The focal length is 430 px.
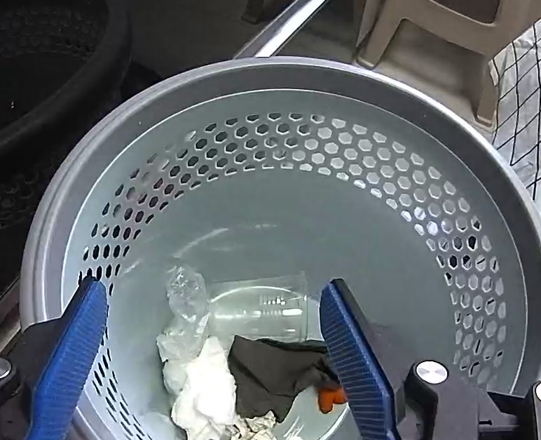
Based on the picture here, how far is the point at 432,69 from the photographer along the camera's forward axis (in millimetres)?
970

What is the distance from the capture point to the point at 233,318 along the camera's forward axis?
0.401m

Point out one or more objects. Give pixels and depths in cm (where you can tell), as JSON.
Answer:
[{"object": "clear plastic cup", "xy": [263, 311]}, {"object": "grey perforated waste basket", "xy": [284, 72], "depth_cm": 25.0}, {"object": "small paper wad", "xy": [253, 437], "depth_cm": 32.8}, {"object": "dark rag", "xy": [270, 374], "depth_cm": 36.3}]

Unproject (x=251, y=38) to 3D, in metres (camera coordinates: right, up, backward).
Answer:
(-0.016, 0.171, -0.382)

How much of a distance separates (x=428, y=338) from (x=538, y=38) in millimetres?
369

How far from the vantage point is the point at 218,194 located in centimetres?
30.7

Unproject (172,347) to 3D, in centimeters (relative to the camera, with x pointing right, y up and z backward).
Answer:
(-7.9, -10.7, -33.7)

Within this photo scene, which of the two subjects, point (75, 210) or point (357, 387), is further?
point (75, 210)

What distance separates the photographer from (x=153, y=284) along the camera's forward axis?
0.301 metres

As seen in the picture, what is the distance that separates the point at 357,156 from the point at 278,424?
23.7cm

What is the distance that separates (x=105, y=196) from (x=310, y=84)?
0.460 ft

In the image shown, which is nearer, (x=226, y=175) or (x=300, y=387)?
(x=226, y=175)

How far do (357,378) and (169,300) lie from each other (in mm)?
253

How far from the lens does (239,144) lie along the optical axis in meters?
0.283

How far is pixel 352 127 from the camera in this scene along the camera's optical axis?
27.1 cm

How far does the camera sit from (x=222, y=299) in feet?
1.331

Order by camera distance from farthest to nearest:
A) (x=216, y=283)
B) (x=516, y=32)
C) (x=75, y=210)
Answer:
(x=516, y=32), (x=216, y=283), (x=75, y=210)

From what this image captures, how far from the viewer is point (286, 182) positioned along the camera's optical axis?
315 millimetres
